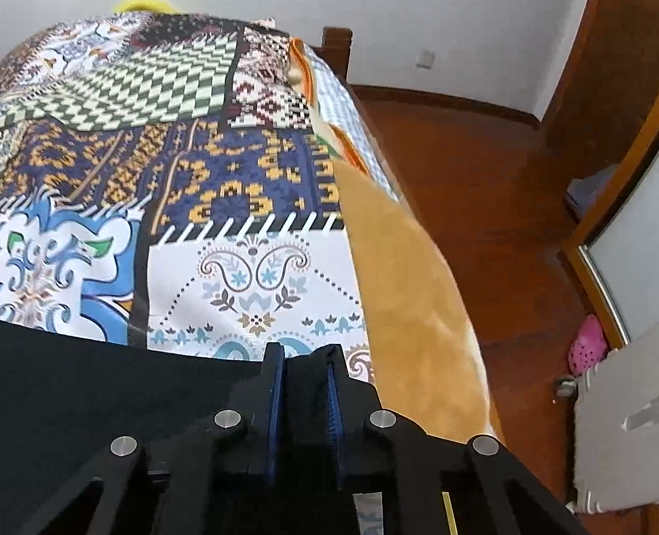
Which sits in front relative to the camera, the surface at (286, 190) or the surface at (193, 308)?
Answer:
The surface at (193, 308)
Which sits in front relative to the camera, the surface at (239, 215) or the surface at (405, 158)?
Answer:
The surface at (239, 215)
Which sits in front relative to the camera, the surface at (156, 411) or the surface at (403, 319)?
Answer:
The surface at (156, 411)
The surface at (151, 92) is how far from the camera?
Answer:
27.8cm
Next, the distance between the surface at (156, 411) and the surface at (239, 215).
Answer:
10.1cm
Estimate the true distance between the surface at (286, 190) and the surface at (193, 308).
Answer:
7.7cm
Can you measure the surface at (405, 158) to the surface at (403, 319)?
Answer:
115.0cm
